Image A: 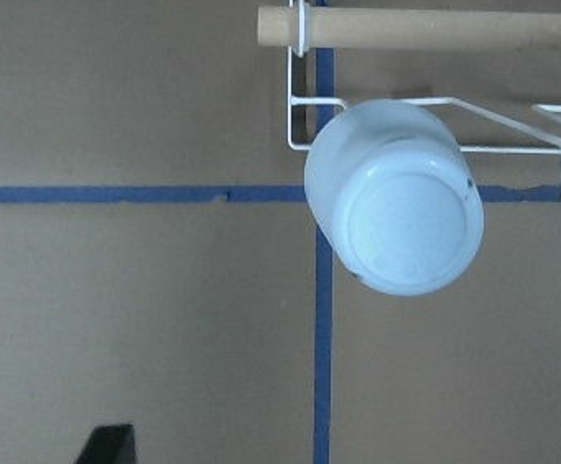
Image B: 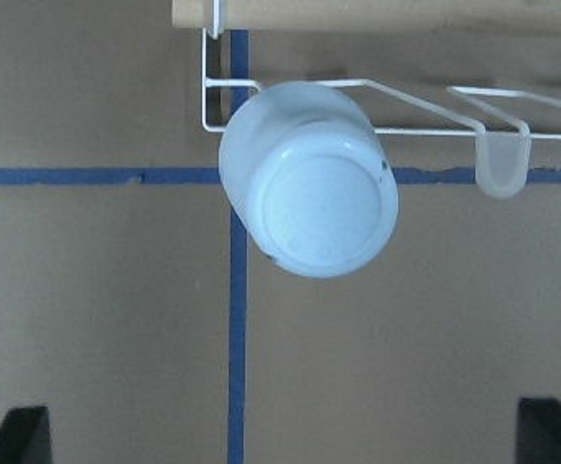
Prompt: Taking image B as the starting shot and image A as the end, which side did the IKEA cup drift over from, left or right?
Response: left

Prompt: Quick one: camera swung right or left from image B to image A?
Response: left

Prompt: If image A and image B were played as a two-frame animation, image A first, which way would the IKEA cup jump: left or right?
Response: left

